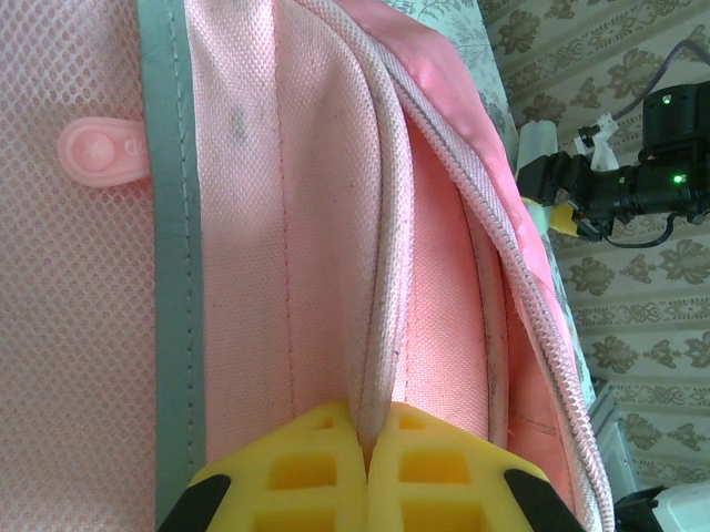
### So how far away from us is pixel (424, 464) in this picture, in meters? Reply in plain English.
The estimated depth of pixel (424, 464) from the camera is 0.07 meters.

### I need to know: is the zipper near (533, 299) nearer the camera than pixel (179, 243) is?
yes

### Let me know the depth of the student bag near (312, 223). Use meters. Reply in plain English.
The student bag near (312, 223) has a depth from the camera of 0.11 meters.

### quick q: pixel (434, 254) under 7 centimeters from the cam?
no

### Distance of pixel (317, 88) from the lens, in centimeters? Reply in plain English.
The range from the camera to pixel (317, 88) is 10 centimeters.

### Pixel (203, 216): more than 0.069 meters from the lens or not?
yes

